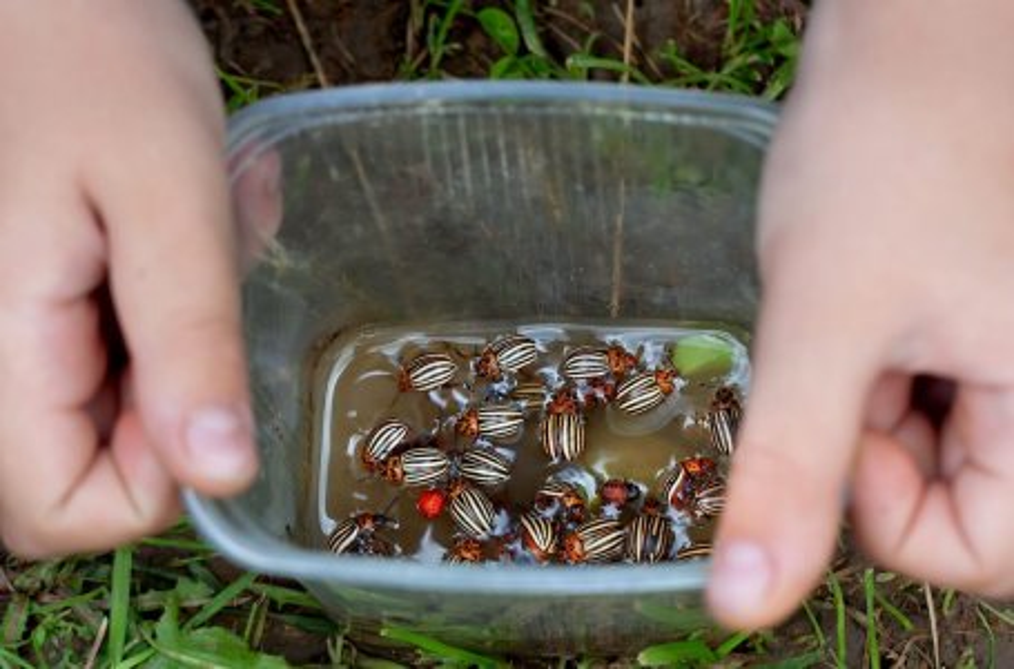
Input: Width of the transparent plastic tub please. Use centimeters.
Output: I'd put it at 10 cm.
Input: At what distance from the camera does the transparent plastic tub appear in centimeters?
Output: That's 35 cm.
